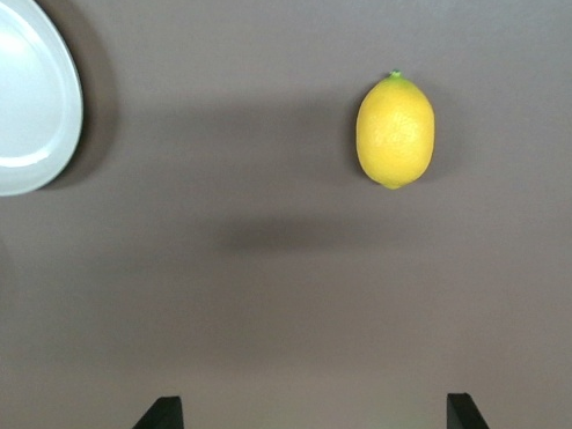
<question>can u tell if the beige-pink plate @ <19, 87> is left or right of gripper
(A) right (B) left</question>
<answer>(B) left</answer>
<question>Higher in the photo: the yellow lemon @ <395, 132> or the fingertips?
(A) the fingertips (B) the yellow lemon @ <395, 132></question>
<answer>(B) the yellow lemon @ <395, 132></answer>
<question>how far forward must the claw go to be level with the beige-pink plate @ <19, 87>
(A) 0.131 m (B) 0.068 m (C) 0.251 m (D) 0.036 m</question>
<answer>(C) 0.251 m</answer>
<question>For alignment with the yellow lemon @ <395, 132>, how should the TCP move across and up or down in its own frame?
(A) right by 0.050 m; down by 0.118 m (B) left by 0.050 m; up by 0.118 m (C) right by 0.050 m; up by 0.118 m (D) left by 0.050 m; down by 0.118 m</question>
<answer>(C) right by 0.050 m; up by 0.118 m</answer>
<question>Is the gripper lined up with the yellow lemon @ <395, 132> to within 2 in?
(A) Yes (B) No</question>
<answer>(B) No</answer>
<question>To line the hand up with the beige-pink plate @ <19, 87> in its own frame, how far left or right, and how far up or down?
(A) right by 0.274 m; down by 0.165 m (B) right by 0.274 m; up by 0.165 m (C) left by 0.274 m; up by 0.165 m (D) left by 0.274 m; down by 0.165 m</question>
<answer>(C) left by 0.274 m; up by 0.165 m</answer>
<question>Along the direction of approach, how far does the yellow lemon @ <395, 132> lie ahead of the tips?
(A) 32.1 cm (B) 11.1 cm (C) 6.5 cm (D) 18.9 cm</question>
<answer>(D) 18.9 cm</answer>
